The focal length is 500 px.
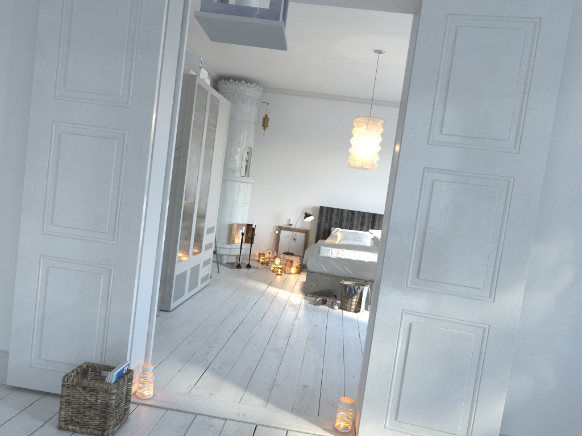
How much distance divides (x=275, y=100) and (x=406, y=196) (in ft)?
19.8

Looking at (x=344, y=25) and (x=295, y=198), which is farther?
(x=295, y=198)

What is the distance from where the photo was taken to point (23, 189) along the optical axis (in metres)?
2.69

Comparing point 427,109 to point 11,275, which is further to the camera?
point 11,275

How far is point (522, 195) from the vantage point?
2.37 m

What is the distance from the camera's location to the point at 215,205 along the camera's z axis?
19.2 feet

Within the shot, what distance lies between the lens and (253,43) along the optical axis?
1.47 metres

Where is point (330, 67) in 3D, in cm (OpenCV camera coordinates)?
(49, -198, 623)

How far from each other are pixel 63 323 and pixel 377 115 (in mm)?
6343

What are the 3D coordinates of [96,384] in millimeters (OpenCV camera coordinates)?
(-928, 748, 2402)

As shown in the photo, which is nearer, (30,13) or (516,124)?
(516,124)

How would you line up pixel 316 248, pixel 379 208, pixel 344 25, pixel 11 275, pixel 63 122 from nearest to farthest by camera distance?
pixel 63 122, pixel 11 275, pixel 344 25, pixel 316 248, pixel 379 208

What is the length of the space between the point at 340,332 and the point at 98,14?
3.36 m

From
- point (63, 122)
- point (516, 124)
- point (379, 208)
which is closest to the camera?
point (516, 124)

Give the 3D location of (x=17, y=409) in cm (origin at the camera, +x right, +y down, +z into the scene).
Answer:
(-140, 93, 258)

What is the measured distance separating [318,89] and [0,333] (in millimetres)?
5940

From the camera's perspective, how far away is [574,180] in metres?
2.50

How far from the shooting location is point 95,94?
262cm

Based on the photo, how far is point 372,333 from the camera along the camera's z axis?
8.71ft

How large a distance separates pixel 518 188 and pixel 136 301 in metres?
2.05

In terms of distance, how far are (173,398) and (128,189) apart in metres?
1.23

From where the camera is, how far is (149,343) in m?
3.06

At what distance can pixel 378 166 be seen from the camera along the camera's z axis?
318 inches
